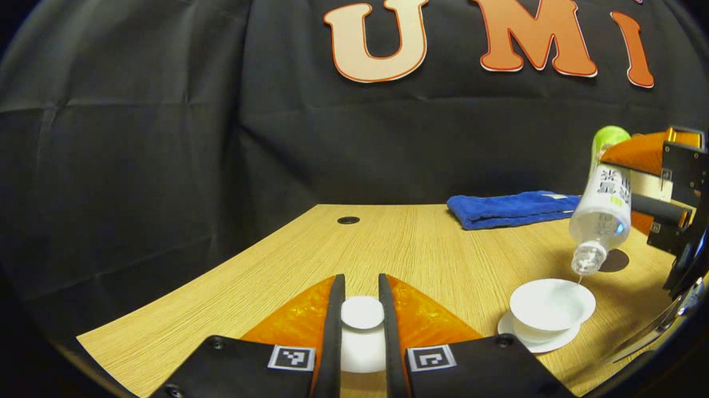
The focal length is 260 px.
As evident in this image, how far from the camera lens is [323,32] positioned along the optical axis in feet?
2.135

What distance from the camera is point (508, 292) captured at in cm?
28.9

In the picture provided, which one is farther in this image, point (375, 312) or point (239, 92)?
point (239, 92)

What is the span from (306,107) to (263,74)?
0.227 metres

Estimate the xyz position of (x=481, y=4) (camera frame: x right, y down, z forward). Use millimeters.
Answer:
(370, -618, 455)

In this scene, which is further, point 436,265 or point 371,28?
point 371,28

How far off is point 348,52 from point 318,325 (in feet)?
2.592

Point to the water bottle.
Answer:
[603, 209]

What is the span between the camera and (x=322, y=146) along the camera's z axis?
2.508 ft

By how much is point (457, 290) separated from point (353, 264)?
0.596 ft

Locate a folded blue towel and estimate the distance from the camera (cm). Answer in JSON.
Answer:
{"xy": [513, 207], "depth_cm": 51.9}

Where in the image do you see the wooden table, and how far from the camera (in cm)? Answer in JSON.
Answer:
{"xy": [421, 245], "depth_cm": 48.6}

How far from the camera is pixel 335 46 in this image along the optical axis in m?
0.658

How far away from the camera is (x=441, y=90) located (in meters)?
0.604

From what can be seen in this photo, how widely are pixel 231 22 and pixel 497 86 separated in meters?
0.891

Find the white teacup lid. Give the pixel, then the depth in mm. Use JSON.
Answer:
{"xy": [362, 313], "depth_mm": 109}

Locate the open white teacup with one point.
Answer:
(552, 305)

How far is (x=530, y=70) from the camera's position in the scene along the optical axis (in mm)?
482

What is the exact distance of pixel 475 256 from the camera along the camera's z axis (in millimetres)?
413

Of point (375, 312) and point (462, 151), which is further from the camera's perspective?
point (462, 151)

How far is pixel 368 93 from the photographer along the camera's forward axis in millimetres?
671

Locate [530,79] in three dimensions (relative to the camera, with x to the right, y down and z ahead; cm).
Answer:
(47.7, -34.6, 49.2)
